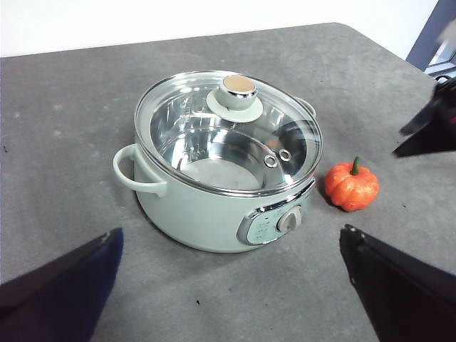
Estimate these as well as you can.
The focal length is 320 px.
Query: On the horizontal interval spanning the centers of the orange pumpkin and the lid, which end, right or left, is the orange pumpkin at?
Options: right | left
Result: right
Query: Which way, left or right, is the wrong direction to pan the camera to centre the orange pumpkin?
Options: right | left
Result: left
